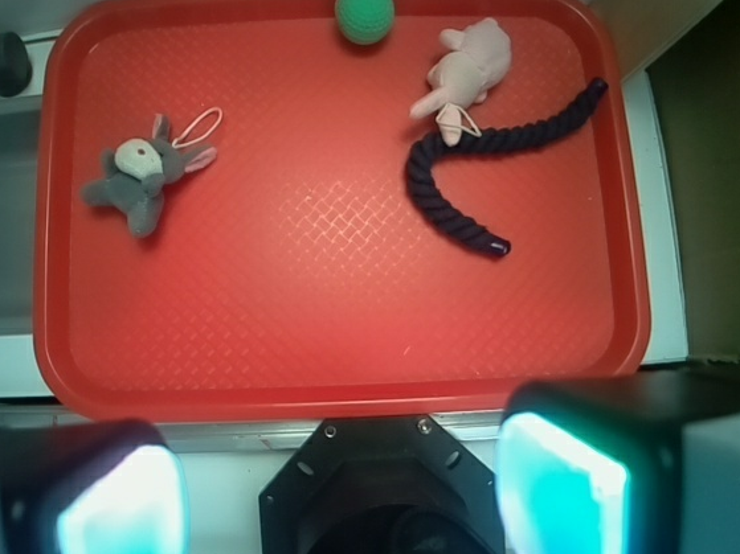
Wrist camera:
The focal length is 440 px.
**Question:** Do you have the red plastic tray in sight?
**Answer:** Yes

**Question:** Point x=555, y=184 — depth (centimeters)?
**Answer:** Approx. 31.5 cm

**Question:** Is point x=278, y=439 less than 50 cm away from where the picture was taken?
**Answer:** Yes

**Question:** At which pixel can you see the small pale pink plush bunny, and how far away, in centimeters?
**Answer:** x=469, y=68, 28.7 cm

